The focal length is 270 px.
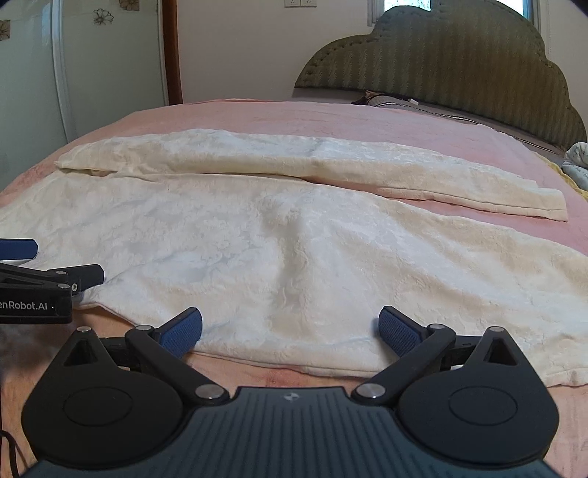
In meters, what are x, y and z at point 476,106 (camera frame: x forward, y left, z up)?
(1.120, -1.023, 0.779)

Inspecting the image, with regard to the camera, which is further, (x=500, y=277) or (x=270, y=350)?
(x=500, y=277)

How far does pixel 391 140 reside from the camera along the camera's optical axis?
423 mm

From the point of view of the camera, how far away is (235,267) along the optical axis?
0.182 meters

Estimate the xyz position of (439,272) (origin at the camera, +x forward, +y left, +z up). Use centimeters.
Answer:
(17.3, -10.3, -1.8)

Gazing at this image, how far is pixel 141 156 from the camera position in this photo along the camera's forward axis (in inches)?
12.12

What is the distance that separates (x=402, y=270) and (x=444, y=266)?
0.121ft

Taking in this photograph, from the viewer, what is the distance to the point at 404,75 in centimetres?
113.5

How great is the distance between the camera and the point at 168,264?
0.182m

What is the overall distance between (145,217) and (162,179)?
0.243ft

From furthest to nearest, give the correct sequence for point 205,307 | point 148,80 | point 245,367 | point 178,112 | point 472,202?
point 148,80 > point 178,112 > point 472,202 > point 205,307 > point 245,367

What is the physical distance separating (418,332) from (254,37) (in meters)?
1.610

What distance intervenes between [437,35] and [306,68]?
73.7 cm

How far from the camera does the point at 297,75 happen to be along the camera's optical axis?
1277 mm

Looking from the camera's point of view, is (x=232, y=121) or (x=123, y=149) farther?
(x=232, y=121)

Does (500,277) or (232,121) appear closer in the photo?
(500,277)

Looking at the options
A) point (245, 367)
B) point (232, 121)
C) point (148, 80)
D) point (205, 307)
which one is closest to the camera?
point (245, 367)

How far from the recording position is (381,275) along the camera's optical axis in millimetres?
176

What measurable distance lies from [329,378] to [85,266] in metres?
0.169

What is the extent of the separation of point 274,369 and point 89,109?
1.292 metres

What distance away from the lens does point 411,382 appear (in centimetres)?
6.1

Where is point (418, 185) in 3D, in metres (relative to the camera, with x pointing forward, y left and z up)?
(0.262, -0.132, 0.064)

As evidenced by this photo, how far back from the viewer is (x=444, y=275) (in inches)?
6.75
